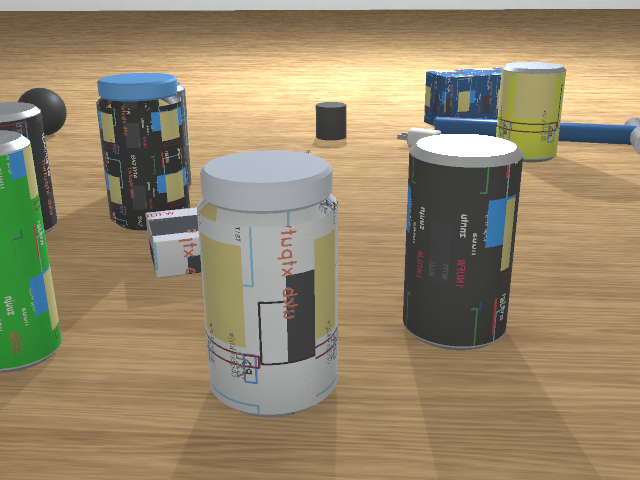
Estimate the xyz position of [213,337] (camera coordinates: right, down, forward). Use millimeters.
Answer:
(-55, 50, 362)

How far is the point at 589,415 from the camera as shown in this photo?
1.210ft

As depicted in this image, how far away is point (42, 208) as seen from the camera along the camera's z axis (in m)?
0.615

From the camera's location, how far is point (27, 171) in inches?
15.25

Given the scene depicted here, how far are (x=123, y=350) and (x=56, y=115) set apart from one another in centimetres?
63.9

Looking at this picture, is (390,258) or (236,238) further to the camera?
(390,258)

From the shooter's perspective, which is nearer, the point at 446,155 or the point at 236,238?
the point at 236,238

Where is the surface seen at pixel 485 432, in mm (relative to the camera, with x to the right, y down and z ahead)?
(84, 97, 356)

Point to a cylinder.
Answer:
(331, 121)

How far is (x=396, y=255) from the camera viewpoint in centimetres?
57.6

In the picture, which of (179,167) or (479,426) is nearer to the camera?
(479,426)

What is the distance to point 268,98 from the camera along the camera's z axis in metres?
1.275

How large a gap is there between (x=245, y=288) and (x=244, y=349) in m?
0.034

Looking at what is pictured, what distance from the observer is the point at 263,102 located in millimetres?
1237

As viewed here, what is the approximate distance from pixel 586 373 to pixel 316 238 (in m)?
0.188

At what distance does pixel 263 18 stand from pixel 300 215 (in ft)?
10.385

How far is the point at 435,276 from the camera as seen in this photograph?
416 mm

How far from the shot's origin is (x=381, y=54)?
1.906 meters
